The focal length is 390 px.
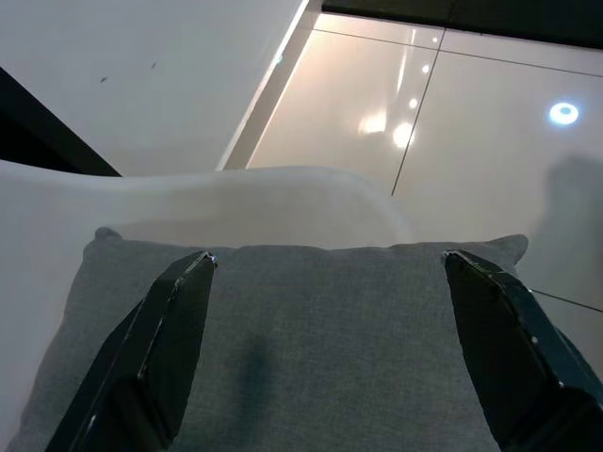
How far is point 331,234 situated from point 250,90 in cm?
56.2

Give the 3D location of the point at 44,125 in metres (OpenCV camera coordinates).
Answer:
(-0.307, -0.120, 0.464)

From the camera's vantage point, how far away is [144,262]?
36.5cm

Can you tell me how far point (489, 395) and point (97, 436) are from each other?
0.253 feet

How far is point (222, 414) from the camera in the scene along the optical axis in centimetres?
26.0

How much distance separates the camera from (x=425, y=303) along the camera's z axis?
27.2cm

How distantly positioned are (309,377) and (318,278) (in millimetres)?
74

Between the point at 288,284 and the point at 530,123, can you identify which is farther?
the point at 530,123

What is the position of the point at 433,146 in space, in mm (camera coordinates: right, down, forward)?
(312, -181, 880)

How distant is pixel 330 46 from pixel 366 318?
925 mm

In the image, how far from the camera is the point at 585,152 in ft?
2.718

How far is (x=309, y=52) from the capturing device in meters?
1.023

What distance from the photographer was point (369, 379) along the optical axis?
0.253 meters

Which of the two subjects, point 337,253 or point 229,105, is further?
point 229,105

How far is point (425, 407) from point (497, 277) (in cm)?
19.3

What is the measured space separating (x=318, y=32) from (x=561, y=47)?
0.603 metres

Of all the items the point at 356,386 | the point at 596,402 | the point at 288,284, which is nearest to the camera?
the point at 596,402

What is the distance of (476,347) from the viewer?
90 millimetres

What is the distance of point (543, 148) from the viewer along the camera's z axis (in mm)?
843

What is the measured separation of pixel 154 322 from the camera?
0.075 m

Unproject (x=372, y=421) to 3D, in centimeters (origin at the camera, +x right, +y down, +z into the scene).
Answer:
(4.7, 12.6, 24.3)

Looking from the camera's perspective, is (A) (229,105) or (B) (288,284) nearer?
(B) (288,284)

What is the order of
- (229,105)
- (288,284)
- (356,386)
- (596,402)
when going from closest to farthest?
1. (596,402)
2. (356,386)
3. (288,284)
4. (229,105)
